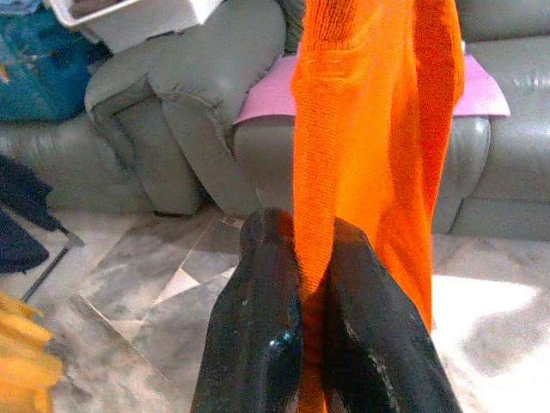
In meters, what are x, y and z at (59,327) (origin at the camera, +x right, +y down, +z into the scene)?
(-0.650, 0.366, 1.037)

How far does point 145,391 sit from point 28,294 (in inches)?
21.71

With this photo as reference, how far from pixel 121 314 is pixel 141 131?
21.17 inches

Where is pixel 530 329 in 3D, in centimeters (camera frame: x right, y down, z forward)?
(60.3, 29.8, 82.5)

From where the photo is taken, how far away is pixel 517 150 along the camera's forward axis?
2.336ft

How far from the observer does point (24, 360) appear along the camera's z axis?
75.7cm

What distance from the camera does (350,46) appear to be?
65mm

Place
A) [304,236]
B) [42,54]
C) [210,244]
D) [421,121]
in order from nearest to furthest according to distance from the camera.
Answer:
[304,236], [421,121], [42,54], [210,244]

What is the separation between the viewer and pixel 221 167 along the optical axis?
3.120ft

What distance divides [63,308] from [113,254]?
219 millimetres

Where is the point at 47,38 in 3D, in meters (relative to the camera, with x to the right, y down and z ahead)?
(-0.585, -0.424, 0.887)

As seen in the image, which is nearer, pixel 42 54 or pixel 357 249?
pixel 357 249

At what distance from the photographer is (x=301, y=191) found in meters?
0.066

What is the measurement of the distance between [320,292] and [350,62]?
0.144 feet

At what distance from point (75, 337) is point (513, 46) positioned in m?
1.467

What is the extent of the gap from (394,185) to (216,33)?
35.23 inches

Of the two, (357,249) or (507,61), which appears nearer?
(357,249)

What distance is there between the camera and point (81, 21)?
891 mm

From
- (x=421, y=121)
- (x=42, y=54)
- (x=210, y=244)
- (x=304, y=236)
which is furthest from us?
(x=210, y=244)

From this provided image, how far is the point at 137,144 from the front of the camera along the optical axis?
0.985 metres

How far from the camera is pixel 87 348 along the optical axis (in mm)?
973

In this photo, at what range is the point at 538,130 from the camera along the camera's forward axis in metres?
0.704
